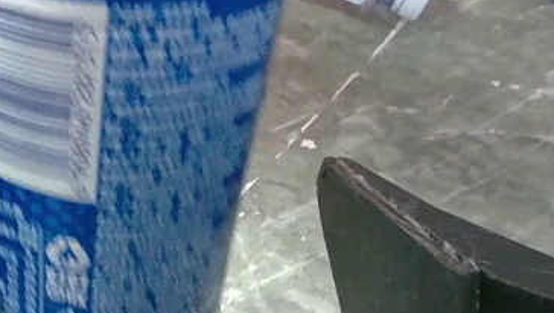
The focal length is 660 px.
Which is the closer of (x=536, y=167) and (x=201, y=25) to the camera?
(x=201, y=25)

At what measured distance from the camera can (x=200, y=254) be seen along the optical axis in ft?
0.372

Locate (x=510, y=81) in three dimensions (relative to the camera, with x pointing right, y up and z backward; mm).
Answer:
(139, 47, -430)

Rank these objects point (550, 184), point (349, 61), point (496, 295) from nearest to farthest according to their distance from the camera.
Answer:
1. point (496, 295)
2. point (550, 184)
3. point (349, 61)

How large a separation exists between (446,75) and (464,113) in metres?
0.029

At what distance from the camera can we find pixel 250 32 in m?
0.097

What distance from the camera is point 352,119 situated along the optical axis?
16.34 inches

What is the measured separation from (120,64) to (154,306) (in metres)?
0.044

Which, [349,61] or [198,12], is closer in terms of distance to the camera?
[198,12]

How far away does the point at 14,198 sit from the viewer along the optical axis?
9.7cm

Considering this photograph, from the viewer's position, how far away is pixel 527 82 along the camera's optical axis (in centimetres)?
42.9

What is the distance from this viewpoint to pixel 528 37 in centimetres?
44.8

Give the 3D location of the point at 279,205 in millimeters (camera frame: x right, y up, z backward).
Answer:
(0, -27, -384)

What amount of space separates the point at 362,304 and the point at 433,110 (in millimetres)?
307

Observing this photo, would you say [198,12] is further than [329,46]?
No

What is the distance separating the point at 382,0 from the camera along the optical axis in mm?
432

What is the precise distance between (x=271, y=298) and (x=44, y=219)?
0.884 feet

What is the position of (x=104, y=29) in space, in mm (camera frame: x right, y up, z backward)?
(-23, 17, -85)

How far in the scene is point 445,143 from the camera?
40.7 centimetres

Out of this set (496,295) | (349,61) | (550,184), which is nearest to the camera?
(496,295)

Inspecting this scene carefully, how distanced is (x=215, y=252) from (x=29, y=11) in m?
0.055

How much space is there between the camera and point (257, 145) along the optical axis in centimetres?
40.5
